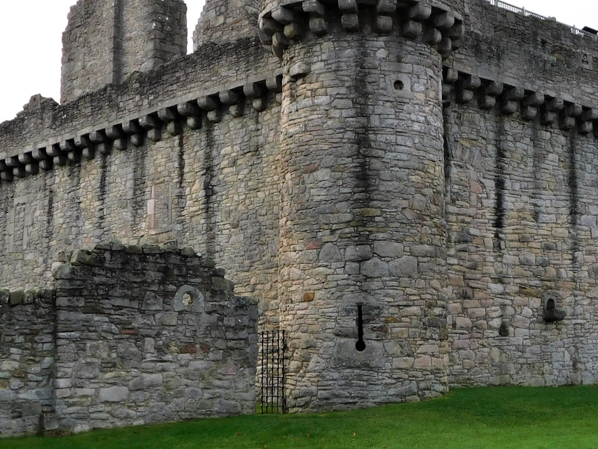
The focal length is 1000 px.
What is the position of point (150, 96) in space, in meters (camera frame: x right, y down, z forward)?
(-3.34, -2.90, 23.13)

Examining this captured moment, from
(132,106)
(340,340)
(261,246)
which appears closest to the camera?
(340,340)

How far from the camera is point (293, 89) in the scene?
713 inches

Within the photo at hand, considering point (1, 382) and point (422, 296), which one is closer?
point (1, 382)

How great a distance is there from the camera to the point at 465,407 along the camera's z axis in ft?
52.0

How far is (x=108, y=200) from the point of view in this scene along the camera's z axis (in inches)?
972

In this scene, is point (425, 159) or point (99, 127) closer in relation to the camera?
point (425, 159)

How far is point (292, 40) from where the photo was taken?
18.1m

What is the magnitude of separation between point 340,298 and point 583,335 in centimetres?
743

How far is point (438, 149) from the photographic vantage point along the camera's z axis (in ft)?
58.4

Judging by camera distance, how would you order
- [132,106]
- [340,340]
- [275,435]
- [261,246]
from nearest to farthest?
1. [275,435]
2. [340,340]
3. [261,246]
4. [132,106]

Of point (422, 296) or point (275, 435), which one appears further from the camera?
point (422, 296)

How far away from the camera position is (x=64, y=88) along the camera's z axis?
30776 mm

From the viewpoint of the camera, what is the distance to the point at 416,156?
17.3 meters

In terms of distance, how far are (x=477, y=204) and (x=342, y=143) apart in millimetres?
3944

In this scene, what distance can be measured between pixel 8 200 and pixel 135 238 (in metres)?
6.78

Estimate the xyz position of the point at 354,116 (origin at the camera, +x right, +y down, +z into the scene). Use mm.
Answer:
(977, -1876, 17287)

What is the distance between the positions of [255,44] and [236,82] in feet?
2.92

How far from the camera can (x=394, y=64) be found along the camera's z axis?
1756 centimetres

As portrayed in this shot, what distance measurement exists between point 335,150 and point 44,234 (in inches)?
484

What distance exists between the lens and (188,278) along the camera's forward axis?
15.4 meters

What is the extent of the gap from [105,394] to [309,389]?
11.5 ft

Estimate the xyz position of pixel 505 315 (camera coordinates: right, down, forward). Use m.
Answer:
(4.19, 1.84, 19.90)
